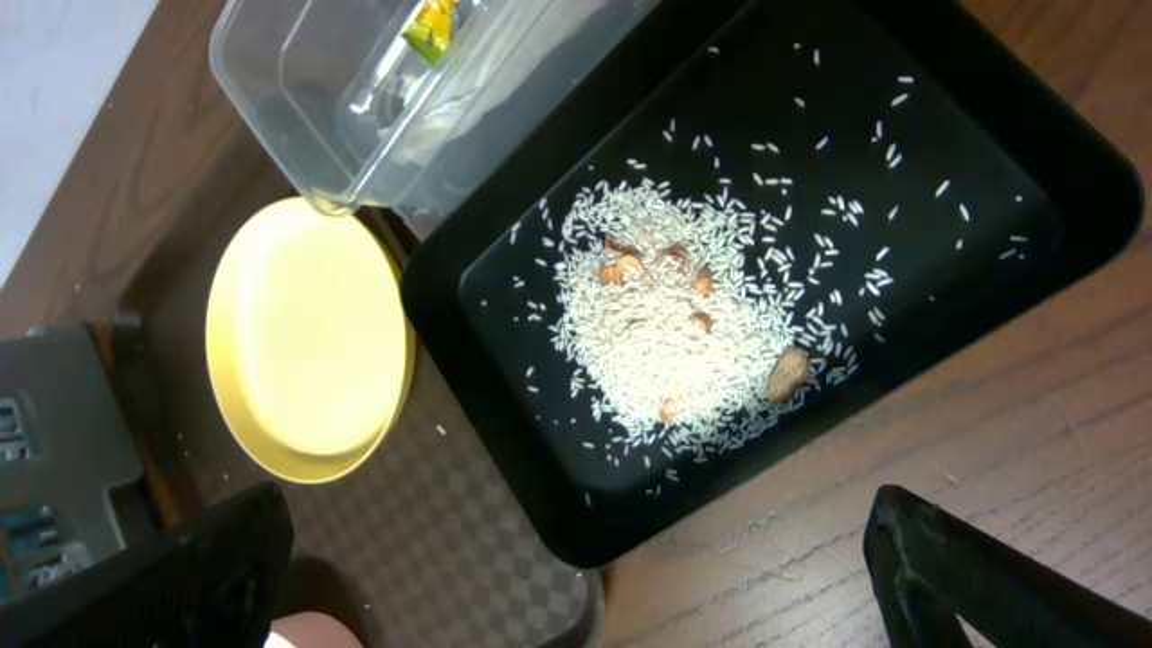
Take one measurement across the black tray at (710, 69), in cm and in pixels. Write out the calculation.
Actual size ≈ 27.8 cm
Edge pixels: (455, 391), (1010, 56)
Size in the image = √((1010 - 455)² + (391 - 56)²) = 648 px
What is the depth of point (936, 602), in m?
0.08
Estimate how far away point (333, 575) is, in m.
0.40
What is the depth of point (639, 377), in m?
0.30
